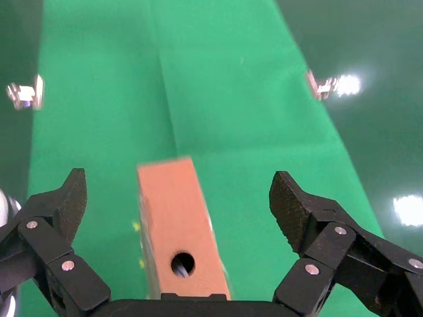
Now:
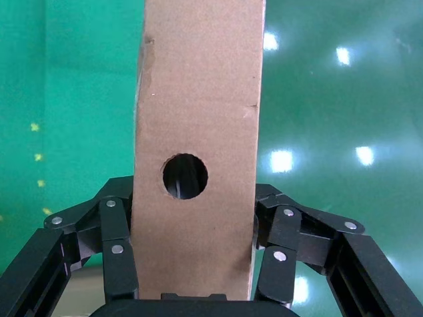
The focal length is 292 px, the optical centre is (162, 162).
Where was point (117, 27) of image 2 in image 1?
[232, 102]
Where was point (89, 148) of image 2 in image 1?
[235, 236]
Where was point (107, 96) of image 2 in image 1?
[240, 174]
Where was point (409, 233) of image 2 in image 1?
out of view
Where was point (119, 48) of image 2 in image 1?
[240, 122]
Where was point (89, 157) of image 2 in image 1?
[238, 247]
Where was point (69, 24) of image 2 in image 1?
[186, 111]
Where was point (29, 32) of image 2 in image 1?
[151, 127]
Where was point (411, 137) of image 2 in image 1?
out of view
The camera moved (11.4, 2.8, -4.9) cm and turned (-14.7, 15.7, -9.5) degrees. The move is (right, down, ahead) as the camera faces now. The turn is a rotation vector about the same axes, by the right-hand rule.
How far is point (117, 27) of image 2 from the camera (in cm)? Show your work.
In image 1: (232, 102)
Lens distortion: small
Corrected for the turn = (232, 102) rotated by (14.7, -15.7, 9.5) degrees = (169, 28)
Disparity in x = 169 - 117 = 52 px
Pixels from centre = 169 - 162 = 7 px
Depth = (focal length * move right - pixels from centre * move ahead) / disparity = (292 * 11.4 - 7 * (-4.9)) / 52 = (3328.8 - (-34.3)) / 52 = 3363.1 / 52 = 64.7 cm
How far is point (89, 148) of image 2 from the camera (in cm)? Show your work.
In image 1: (235, 236)
Lens distortion: small
Corrected for the turn = (235, 236) rotated by (14.7, -15.7, 9.5) degrees = (146, 162)
Disparity in x = 146 - 89 = 57 px
Pixels from centre = 146 - 162 = -16 px
Depth = (focal length * move right - pixels from centre * move ahead) / disparity = (292 * 11.4 - (-16) * (-4.9)) / 57 = (3328.8 - 78.4) / 57 = 3250.4 / 57 = 57.0 cm
